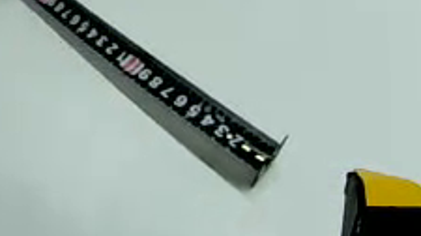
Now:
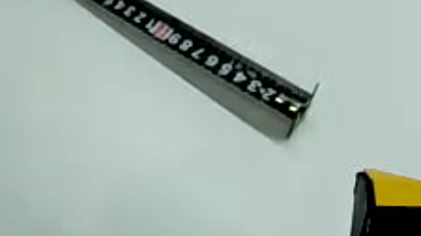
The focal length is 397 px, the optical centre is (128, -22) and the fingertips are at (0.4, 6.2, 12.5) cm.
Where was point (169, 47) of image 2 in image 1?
[138, 83]
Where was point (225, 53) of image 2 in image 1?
[195, 94]
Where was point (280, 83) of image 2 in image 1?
[249, 130]
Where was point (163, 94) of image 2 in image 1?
[130, 131]
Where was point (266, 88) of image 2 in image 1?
[234, 135]
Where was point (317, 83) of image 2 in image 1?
[285, 134]
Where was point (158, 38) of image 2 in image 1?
[128, 72]
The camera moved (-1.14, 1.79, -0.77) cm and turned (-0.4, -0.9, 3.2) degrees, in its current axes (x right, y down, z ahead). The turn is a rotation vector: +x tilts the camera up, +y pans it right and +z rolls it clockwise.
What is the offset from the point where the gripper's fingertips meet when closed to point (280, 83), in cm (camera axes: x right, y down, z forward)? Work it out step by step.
Match in image 1: (249, 130)
Lens distortion: too large to triangulate
Estimated depth ≈ 19.6 cm
Right of the camera ≈ 8.2 cm
Down from the camera ≈ 5.6 cm
From the fingertips = (right, down, depth) - fingertips = (8.2, 5.6, 19.6) - (0.4, 6.2, 12.5) = (7.8, -0.6, 7.1) cm
Would closing now pinch that exact spot? no
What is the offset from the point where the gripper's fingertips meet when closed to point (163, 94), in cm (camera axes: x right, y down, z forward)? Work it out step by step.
Match in image 1: (130, 131)
Lens distortion: too large to triangulate
Estimated depth ≈ 21.4 cm
Right of the camera ≈ 2.0 cm
Down from the camera ≈ 6.5 cm
From the fingertips = (right, down, depth) - fingertips = (2.0, 6.5, 21.4) - (0.4, 6.2, 12.5) = (1.6, 0.3, 8.9) cm
Would closing now pinch that exact spot? no
